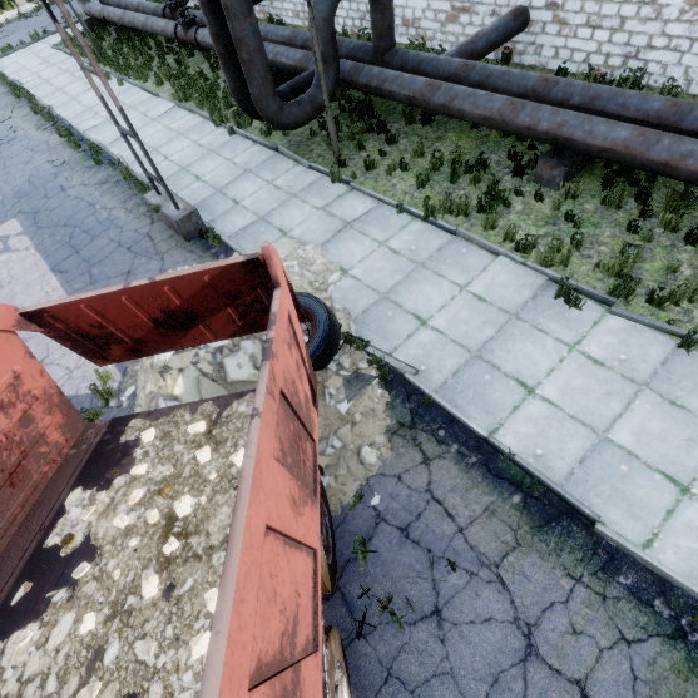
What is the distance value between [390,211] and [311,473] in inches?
267

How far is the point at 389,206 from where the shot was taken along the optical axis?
352 inches

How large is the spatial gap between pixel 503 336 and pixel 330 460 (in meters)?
3.36

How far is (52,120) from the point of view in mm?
15388

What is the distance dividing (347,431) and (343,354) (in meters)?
1.42

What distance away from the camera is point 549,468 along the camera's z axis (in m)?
5.19

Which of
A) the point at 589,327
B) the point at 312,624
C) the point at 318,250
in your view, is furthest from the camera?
the point at 318,250

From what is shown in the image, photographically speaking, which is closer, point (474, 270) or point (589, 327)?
point (589, 327)

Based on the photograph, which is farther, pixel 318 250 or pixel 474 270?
pixel 318 250

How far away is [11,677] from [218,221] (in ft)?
29.0

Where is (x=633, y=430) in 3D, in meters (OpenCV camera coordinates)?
(3.68, 1.07, 5.31)

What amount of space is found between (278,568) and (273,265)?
2548 mm

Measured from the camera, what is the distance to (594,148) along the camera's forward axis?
7.32m

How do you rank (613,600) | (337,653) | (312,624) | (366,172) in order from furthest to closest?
(366,172), (613,600), (337,653), (312,624)

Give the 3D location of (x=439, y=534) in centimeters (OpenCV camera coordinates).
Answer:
(111, 230, 491)

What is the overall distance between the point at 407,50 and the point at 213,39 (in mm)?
4680

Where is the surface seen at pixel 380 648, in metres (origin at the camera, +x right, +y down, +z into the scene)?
(0.34, 3.32, 4.31)

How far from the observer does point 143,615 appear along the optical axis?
2.76m

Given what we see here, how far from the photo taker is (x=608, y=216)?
303 inches

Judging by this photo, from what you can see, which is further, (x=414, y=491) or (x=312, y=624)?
(x=414, y=491)

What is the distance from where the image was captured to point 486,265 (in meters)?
7.46

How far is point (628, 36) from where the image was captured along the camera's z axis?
31.9 feet

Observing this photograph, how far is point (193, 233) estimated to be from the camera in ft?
30.7
